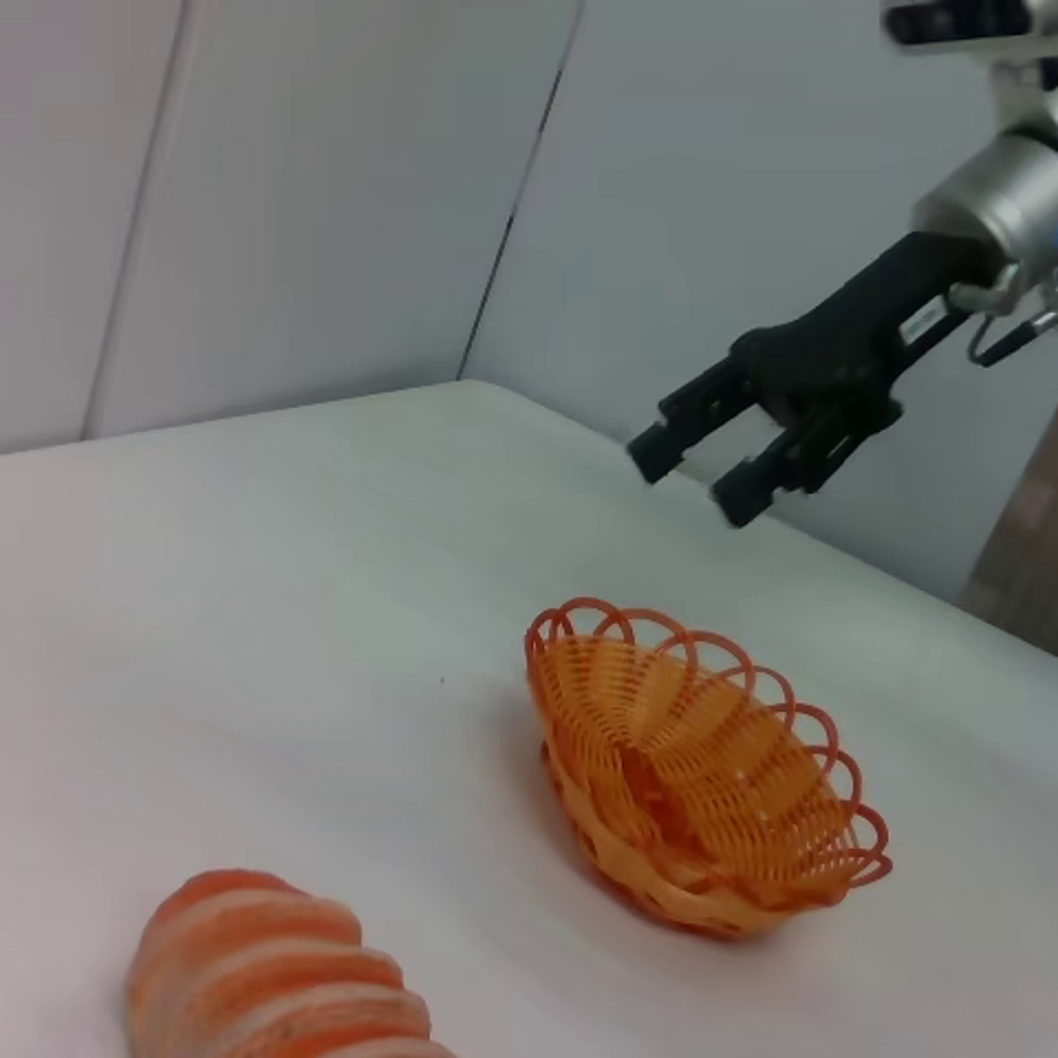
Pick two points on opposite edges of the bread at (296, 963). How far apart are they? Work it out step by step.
Real span: about 6.0 cm
Endpoints: (133, 963), (395, 963)
Span in the image = 395 - 133 = 262 px
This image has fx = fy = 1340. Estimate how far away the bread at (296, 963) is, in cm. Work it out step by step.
Depth = focal length * real span / span in the image = 1340 * 6.0 / 262 = 30.7 cm
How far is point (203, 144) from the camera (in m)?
0.62
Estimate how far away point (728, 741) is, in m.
0.50
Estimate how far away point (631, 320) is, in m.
0.93
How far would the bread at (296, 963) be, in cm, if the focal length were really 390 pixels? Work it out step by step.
Depth = focal length * real span / span in the image = 390 * 6.0 / 262 = 8.9 cm
